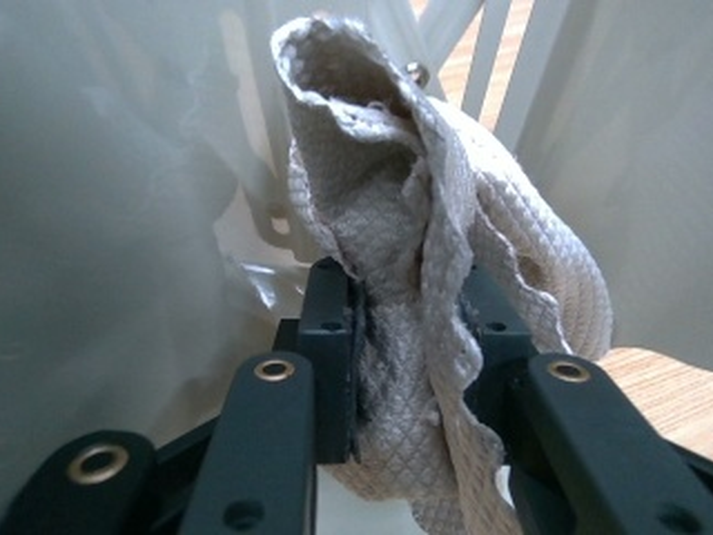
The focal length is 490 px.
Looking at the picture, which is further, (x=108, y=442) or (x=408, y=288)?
(x=408, y=288)

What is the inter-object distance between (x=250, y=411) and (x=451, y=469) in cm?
4.1

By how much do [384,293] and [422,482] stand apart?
0.112 feet

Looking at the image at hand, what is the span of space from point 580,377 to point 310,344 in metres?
0.040

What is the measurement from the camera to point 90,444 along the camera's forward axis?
6.0 centimetres

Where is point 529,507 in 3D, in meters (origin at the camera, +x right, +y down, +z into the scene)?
(0.024, 0.033, 0.067)

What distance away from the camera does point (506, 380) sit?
77 mm

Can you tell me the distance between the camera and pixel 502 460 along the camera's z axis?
0.075 m

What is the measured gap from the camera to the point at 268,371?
73mm

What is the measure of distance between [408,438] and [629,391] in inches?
5.64

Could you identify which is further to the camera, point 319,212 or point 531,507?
point 319,212

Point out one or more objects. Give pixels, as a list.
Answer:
- crumpled grey-white cloth (431,212)

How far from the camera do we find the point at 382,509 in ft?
0.536

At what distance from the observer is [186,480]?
0.216 feet

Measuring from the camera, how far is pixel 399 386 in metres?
0.085

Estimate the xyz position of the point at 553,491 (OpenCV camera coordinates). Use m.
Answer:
(0.027, 0.031, 0.067)

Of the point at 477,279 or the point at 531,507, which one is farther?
the point at 477,279

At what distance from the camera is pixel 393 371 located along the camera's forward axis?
0.087 meters
